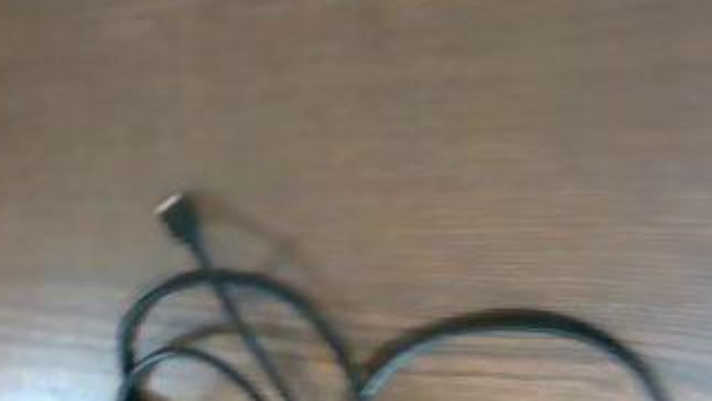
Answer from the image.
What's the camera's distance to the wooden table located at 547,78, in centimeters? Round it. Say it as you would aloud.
Thirty centimetres.
